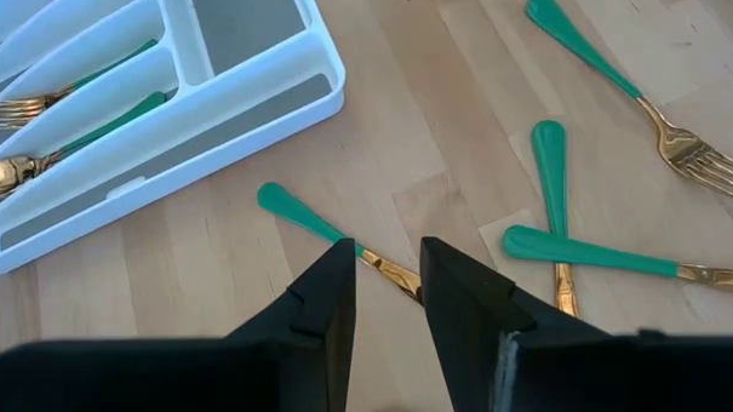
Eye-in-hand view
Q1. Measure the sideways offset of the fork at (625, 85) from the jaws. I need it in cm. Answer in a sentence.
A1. To be in line with the fork at (625, 85), the fingertips should slide 18.3 cm right.

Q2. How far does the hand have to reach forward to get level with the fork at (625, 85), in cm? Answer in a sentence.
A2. In the gripper's forward direction, the gap from the tips to the fork at (625, 85) measures 19.1 cm.

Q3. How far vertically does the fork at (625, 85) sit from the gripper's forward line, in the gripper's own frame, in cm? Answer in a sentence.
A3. To bring the jaws onto the fork at (625, 85) vertically in the wrist view, the gripper should travel 3.1 cm up.

